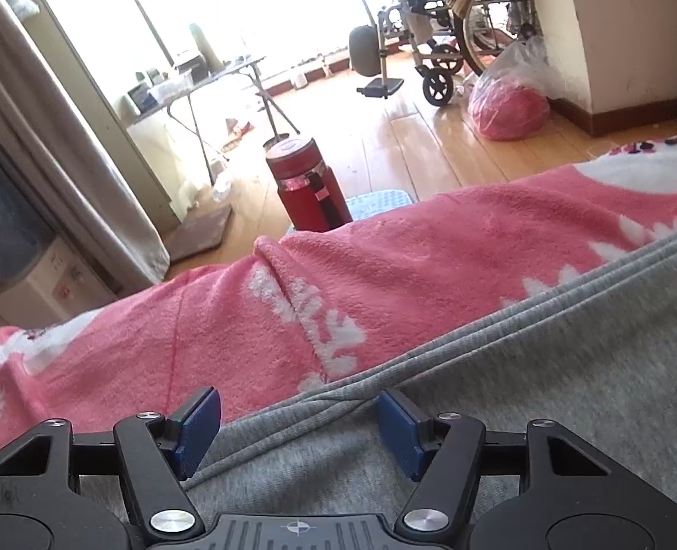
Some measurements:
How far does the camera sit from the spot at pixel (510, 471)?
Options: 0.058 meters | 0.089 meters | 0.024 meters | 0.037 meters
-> 0.089 meters
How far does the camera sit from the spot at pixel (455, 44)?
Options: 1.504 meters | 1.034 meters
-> 1.504 meters
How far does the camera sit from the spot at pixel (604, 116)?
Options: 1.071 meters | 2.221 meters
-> 1.071 meters
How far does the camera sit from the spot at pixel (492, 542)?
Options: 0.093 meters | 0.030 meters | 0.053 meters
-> 0.053 meters
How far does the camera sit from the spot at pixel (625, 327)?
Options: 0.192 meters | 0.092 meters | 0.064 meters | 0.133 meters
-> 0.133 meters
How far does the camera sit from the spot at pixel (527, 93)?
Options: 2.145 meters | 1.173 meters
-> 1.173 meters
